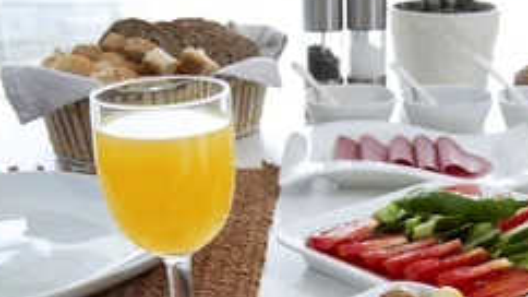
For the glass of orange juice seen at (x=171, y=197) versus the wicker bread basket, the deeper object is the wicker bread basket.
